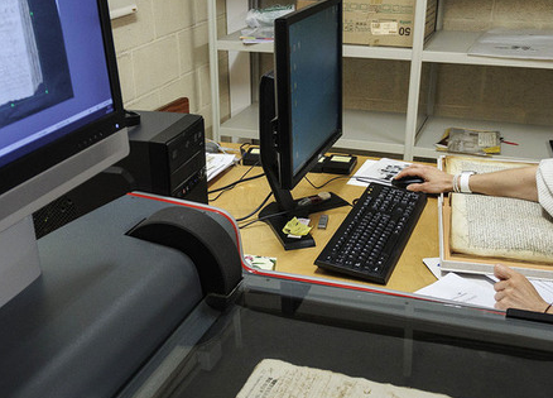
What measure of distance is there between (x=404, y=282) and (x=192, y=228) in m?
0.64

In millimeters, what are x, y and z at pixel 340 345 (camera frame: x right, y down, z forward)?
(72, 166, 763)

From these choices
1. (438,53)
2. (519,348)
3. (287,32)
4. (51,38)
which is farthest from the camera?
(438,53)

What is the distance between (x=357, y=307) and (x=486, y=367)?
162mm

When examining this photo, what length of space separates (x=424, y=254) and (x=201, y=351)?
807 mm

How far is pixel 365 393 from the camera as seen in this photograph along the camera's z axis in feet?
2.23

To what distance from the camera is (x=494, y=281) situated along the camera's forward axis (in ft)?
4.38

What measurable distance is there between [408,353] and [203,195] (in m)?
0.91

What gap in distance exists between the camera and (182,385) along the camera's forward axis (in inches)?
27.0

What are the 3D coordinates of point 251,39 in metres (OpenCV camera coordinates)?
(-0.10, -0.59, 2.67)

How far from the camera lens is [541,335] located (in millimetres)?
768

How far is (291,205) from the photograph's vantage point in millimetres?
1598

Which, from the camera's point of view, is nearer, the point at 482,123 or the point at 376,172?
the point at 376,172

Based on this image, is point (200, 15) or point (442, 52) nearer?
point (442, 52)

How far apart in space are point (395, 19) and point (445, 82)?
1.89 feet

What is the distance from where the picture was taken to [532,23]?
8.98 feet

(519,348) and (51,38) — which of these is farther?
(519,348)

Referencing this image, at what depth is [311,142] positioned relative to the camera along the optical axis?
1.68 metres

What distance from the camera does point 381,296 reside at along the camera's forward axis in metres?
0.83

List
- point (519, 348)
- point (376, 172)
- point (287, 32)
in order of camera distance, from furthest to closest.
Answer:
point (376, 172)
point (287, 32)
point (519, 348)

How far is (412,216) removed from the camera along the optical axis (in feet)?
5.20

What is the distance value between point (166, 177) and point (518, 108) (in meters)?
1.92

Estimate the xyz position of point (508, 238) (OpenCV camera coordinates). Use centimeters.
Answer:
(48, 9, 145)
